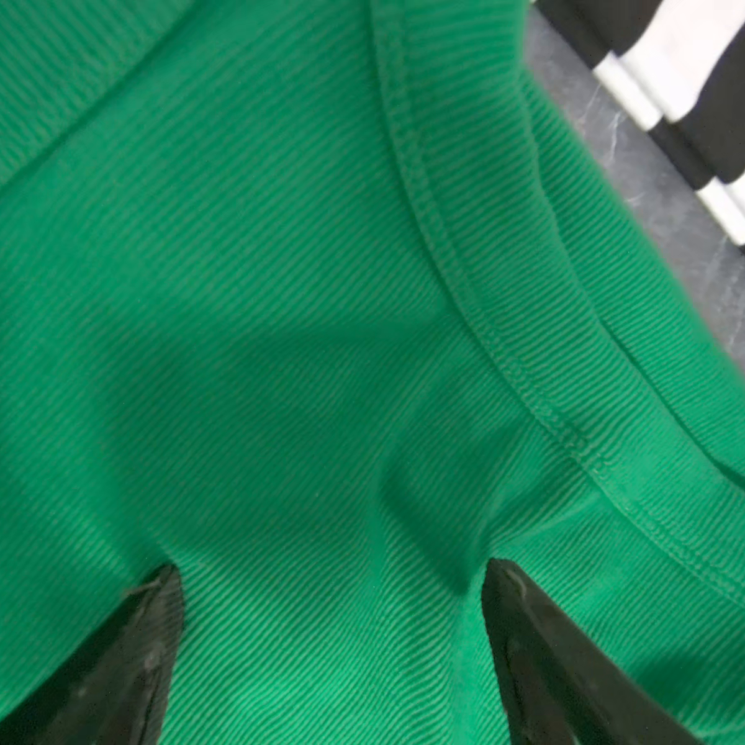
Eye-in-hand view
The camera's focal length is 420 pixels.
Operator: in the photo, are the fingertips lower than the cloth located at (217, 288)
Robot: yes
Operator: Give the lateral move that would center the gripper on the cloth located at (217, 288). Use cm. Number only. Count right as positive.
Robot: -2.4
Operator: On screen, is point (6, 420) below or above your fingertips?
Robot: above
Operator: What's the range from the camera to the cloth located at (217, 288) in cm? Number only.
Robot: 8.4
